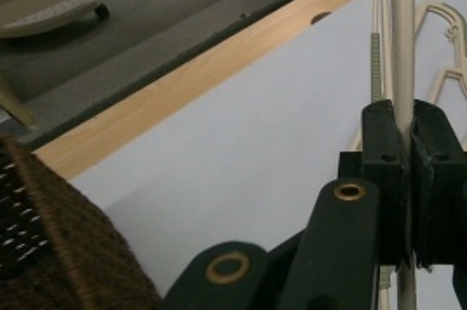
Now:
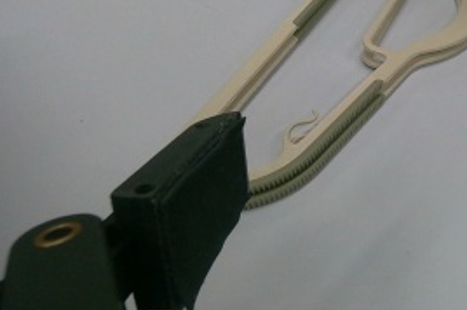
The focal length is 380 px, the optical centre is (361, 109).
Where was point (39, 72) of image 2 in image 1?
[189, 204]
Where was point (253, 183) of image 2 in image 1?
hidden
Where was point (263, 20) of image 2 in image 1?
[332, 142]
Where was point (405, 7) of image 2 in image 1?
hidden
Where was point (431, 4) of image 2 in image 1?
[453, 114]
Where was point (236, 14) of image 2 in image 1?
[311, 139]
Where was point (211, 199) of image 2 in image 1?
on the gripper
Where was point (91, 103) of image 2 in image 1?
[231, 228]
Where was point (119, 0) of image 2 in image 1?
[224, 133]
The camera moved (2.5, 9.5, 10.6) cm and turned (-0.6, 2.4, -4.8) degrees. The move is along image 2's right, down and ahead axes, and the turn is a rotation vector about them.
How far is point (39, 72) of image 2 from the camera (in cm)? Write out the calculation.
Same point in image 1: (189, 204)
Lens distortion: small
Without the rotation = (189, 204) rotated by (0.6, -2.4, 4.8) degrees = (163, 186)
Shift in x = 163 − 39 = 124 px
Pixels from centre = 163 − 361 = -198 px
Depth = (focal length × move right − pixels from centre × move ahead) / shift = (380 × 2.5 − (-198) × 10.6) / 124 = (950 − (-2098.8)) / 124 = 3048.8 / 124 = 24.6 cm
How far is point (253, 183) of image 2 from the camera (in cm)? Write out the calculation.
Same point in image 1: hidden, so can't triangulate
Depth by eye ≈ 18.7 cm
